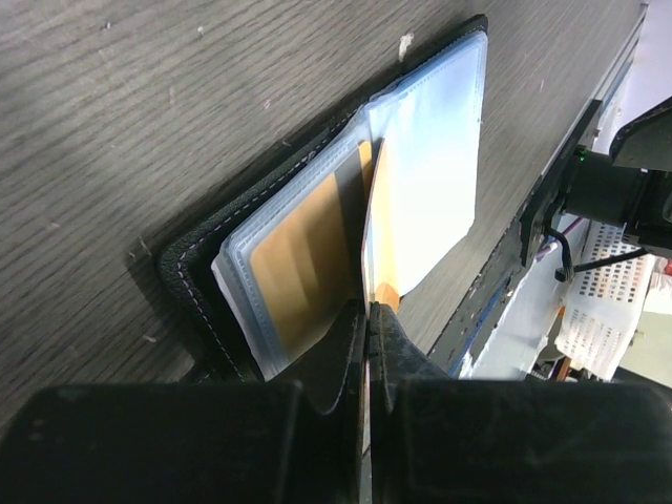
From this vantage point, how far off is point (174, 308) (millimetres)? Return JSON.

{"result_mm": 109}

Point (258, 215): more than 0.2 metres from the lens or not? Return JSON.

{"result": false}

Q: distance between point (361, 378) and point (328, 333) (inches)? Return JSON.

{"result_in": 0.8}

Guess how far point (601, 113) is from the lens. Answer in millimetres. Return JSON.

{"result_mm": 501}

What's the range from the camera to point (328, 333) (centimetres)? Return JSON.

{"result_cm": 11.0}

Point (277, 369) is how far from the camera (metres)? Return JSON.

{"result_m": 0.123}

